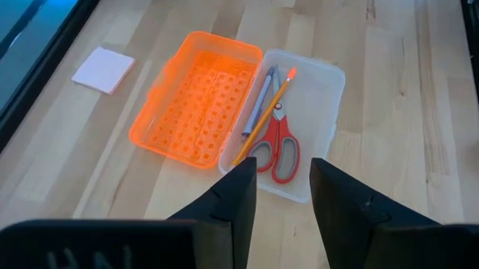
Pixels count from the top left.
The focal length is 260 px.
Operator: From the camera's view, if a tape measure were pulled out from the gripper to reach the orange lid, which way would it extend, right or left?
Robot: left
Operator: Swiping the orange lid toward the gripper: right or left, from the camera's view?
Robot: right
